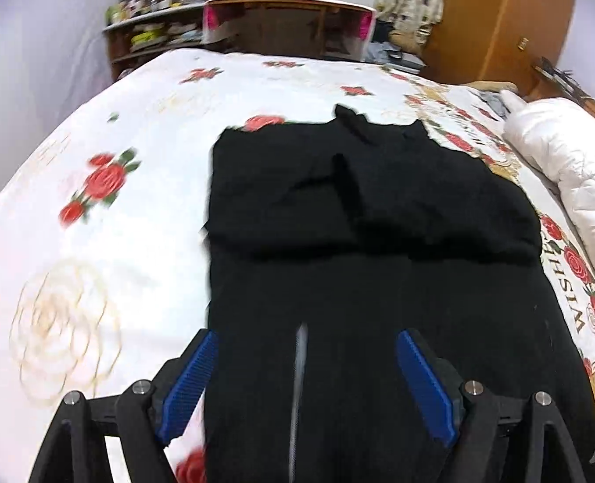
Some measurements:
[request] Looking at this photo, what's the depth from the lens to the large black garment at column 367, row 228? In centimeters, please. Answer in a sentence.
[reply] Relative to the camera, the large black garment at column 367, row 228 sits at a depth of 28.1 cm.
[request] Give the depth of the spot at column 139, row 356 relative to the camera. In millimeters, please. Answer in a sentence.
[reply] Along the camera's viewing axis, the spot at column 139, row 356 is 221 mm out.
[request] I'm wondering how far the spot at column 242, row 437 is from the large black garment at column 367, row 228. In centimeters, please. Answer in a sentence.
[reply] The 3D distance between the large black garment at column 367, row 228 and the spot at column 242, row 437 comes to 23.5 cm.
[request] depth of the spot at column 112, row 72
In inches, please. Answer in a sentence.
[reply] The depth of the spot at column 112, row 72 is 46.8 in.
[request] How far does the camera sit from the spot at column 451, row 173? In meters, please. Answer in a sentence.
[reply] From where the picture was taken, the spot at column 451, row 173 is about 0.333 m away.
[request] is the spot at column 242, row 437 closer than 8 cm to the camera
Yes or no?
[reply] no
